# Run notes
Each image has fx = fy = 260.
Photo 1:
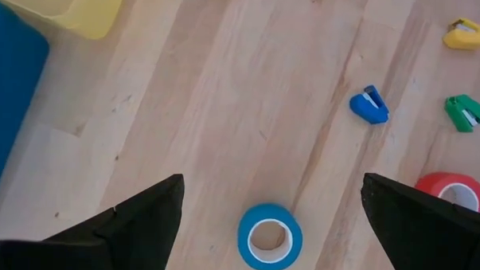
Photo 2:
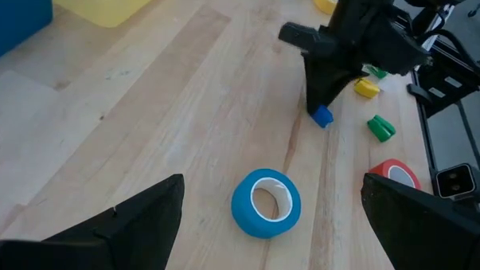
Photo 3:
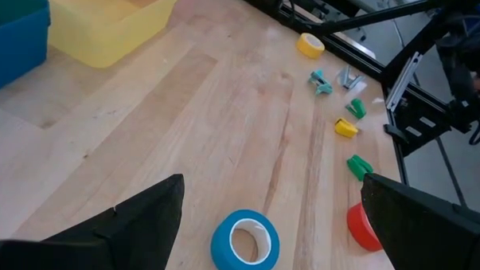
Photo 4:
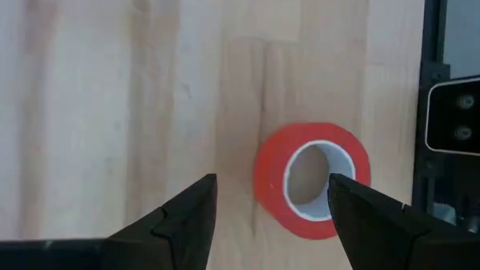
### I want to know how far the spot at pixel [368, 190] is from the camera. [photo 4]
Roughly 8.4 centimeters.

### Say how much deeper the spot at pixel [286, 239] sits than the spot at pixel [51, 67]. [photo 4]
Roughly 2.5 centimeters farther from the camera.

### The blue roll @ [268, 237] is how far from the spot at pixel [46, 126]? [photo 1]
Straight line: 25.7 centimeters.

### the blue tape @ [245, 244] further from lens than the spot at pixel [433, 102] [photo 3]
No

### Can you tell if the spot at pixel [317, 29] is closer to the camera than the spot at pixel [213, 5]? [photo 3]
No

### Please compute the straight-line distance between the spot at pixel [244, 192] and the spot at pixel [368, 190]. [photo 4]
Looks like 7.7 centimeters.

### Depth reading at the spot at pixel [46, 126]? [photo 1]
The spot at pixel [46, 126] sits about 27.1 centimeters away.

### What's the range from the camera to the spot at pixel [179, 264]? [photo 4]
Depth: 6.4 centimeters.

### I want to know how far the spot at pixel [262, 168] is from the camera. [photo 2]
It's about 25.0 centimeters away.

